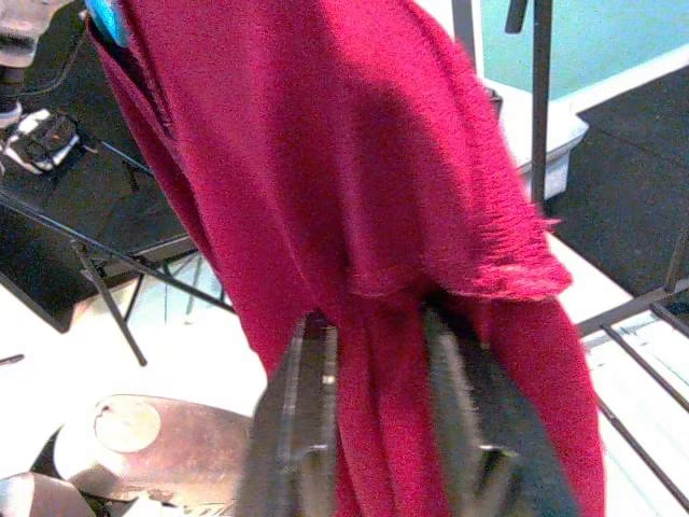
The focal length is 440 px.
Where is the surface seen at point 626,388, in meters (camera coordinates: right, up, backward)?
(0.505, -0.246, -0.778)

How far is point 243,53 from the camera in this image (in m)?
0.09

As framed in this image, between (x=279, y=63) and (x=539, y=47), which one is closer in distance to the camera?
(x=279, y=63)

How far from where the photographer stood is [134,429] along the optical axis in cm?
33.9

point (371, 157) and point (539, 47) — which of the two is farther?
point (539, 47)

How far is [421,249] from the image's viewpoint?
0.273 feet

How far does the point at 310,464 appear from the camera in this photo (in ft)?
0.22

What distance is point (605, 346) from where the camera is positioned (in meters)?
0.83

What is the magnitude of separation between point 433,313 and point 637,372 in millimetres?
898

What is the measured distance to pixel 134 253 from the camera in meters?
0.93

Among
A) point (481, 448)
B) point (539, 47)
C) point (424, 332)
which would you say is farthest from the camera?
point (539, 47)

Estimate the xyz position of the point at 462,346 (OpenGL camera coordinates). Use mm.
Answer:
(21, -17, -79)

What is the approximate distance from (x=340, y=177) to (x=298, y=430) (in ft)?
0.16

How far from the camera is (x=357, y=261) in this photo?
88 mm

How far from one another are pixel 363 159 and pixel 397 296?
32mm

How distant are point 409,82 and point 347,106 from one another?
0.039 feet

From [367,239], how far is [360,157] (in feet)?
0.05

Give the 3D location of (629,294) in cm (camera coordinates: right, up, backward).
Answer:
(59.6, -8.9, -90.7)

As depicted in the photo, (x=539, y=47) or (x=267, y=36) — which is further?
(x=539, y=47)

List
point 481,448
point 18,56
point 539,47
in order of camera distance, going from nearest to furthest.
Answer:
point 481,448
point 18,56
point 539,47

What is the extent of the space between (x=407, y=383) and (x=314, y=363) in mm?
36

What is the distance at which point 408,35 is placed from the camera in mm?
77

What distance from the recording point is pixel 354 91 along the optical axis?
0.08 m
